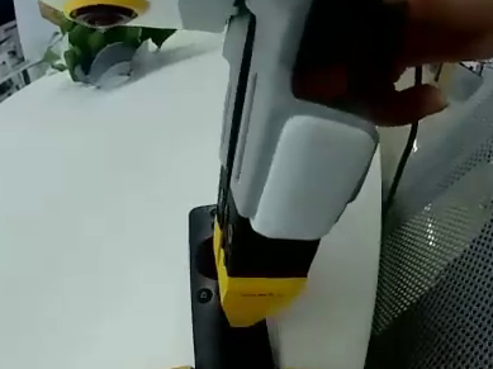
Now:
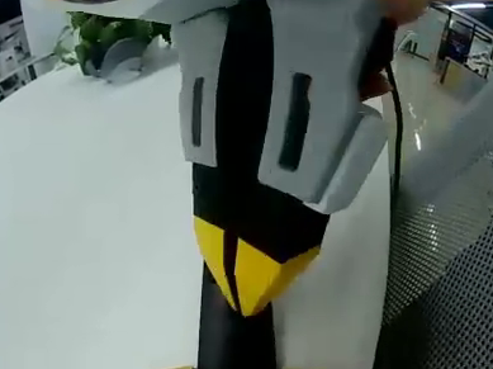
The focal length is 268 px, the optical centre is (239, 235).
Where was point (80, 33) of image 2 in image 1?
[69, 39]
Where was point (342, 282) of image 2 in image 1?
[335, 288]
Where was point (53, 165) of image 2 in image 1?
[43, 174]
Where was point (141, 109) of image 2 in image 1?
[130, 114]
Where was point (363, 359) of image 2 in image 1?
[356, 368]
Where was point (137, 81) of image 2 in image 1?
[126, 86]
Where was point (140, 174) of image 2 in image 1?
[128, 181]
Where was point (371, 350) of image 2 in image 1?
[366, 359]
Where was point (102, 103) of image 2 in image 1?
[91, 109]
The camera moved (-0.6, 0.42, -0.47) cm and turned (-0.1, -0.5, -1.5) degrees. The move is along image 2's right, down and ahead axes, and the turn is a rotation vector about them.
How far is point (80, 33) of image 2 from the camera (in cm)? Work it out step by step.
In image 1: (69, 39)
Lens distortion: too large to triangulate
Estimated depth ≈ 37.6 cm
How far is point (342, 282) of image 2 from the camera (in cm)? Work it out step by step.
In image 1: (335, 288)
Lens distortion: too large to triangulate
Estimated depth ≈ 15.3 cm
